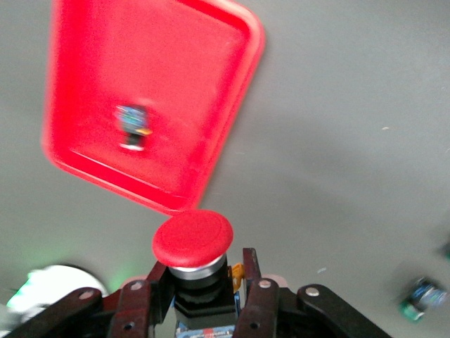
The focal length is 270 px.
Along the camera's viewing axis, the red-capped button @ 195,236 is twelve centimetres out.
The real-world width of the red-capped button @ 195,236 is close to four centimetres.
